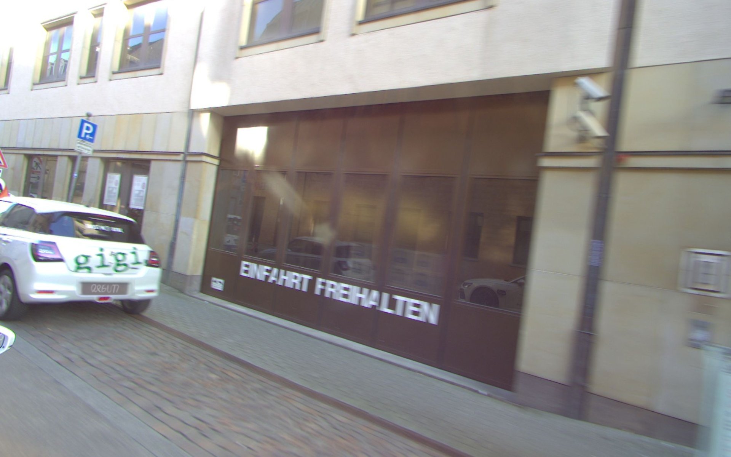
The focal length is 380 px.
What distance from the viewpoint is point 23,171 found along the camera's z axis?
43.0 ft

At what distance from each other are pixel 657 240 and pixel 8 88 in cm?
1929

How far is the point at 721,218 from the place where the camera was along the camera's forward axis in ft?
12.8

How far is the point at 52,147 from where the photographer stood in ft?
39.3

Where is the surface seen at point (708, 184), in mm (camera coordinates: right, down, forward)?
(3620, -554, 3988)

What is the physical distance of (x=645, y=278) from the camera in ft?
13.8

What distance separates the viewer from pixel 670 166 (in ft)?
13.6

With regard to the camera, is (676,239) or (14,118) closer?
(676,239)

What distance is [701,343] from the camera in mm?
3912

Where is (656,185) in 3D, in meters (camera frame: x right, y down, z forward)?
(3.26, -0.58, 4.22)

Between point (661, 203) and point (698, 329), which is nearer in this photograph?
point (698, 329)

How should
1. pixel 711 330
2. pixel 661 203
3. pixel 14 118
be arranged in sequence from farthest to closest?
pixel 14 118 > pixel 661 203 > pixel 711 330

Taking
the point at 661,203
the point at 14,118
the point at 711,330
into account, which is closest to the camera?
the point at 711,330

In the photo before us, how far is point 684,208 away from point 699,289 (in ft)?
2.77

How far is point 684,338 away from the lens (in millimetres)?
4001

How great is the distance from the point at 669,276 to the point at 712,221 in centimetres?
68

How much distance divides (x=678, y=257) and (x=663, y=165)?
0.99 meters

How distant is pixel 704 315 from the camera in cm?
392

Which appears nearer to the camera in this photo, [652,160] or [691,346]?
[691,346]

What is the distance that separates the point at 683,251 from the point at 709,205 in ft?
1.69

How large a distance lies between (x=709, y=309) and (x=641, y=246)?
2.75 feet

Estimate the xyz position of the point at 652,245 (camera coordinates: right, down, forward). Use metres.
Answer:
(3.20, 0.07, 4.21)

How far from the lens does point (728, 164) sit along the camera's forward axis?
388cm
